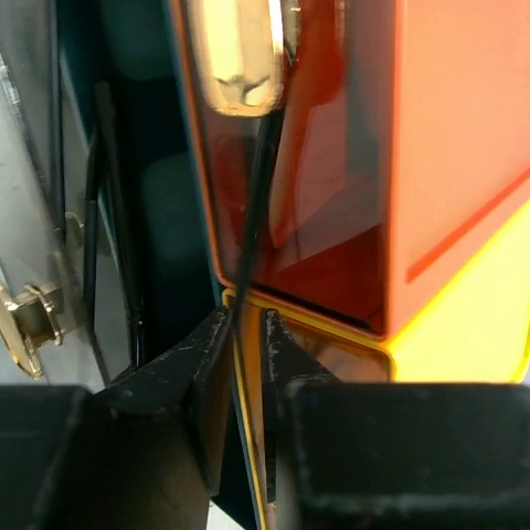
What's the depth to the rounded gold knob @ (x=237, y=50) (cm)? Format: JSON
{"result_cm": 10.0}
